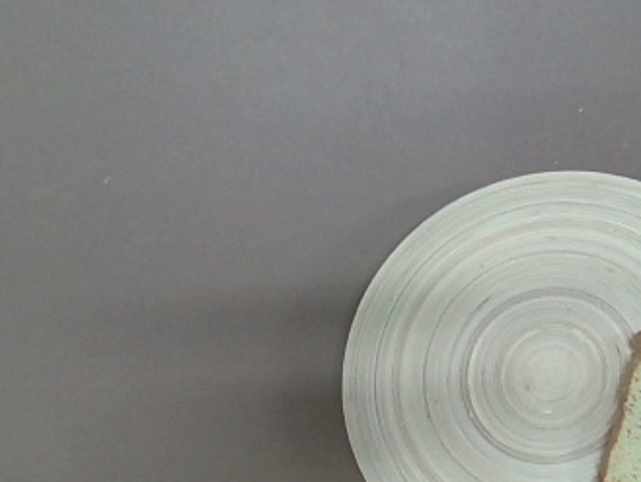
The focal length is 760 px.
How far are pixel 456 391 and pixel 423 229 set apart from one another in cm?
12.0

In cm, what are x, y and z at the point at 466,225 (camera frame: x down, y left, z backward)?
(-1.1, -9.9, -50.0)

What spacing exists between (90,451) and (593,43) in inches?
18.38

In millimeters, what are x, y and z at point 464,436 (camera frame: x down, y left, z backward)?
(139, -104, -535)

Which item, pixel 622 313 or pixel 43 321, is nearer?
pixel 622 313

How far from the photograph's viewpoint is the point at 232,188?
1.778 feet

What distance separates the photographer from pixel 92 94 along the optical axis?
0.54 meters

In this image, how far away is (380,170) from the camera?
0.53 metres

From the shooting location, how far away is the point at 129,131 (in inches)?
21.40

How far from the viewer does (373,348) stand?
1.707 feet

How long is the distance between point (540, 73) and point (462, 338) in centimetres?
19.3

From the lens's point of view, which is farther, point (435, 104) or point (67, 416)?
point (67, 416)

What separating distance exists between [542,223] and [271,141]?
196mm

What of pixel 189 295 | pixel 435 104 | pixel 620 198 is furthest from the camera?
pixel 189 295

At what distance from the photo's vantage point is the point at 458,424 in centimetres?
53.4

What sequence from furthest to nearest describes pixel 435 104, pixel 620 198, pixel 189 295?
pixel 189 295, pixel 435 104, pixel 620 198

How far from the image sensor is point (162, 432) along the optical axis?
0.57 metres

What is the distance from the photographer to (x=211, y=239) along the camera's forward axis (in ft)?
1.80

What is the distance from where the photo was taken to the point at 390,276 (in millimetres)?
515

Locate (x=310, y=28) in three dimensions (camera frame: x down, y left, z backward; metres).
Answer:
(-0.146, 0.006, -0.521)

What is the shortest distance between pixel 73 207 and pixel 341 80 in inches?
8.32

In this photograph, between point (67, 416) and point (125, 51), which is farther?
point (67, 416)

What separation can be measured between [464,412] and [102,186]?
0.30 metres
